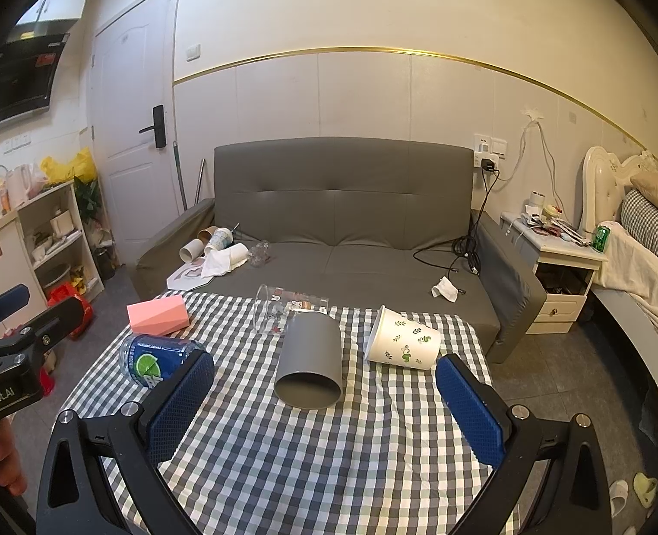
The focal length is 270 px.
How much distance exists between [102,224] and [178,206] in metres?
0.909

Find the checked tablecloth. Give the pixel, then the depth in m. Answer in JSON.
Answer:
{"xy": [326, 461], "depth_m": 0.211}

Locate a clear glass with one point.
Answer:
[283, 313]

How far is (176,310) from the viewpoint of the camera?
0.355 meters

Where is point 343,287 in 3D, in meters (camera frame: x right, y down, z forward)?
(0.047, 0.062, 0.847)

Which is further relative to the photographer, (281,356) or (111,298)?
(111,298)

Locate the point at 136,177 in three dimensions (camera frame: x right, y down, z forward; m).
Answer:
(-1.220, -0.583, 1.302)

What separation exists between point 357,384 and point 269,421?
0.112 metres

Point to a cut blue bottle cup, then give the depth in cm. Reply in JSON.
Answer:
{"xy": [158, 359], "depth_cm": 24.4}

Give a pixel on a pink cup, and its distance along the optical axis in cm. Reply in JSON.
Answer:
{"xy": [158, 316], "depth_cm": 33.4}

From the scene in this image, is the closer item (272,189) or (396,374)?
(396,374)

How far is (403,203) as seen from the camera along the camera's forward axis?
102.7 cm

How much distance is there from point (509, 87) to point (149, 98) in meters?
1.867

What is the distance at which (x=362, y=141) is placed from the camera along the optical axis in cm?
99.1

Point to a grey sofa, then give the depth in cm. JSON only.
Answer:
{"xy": [348, 227], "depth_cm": 109.1}

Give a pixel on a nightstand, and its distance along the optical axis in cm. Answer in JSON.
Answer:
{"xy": [555, 262], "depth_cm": 78.4}

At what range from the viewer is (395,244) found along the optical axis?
108.2 cm

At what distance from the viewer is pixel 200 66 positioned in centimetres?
94.6

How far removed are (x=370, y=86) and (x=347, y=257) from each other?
741 mm

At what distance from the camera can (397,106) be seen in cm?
95.7

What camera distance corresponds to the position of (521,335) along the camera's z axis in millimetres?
646

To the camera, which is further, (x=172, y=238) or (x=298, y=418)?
(x=172, y=238)

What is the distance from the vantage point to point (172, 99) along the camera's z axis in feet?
3.423
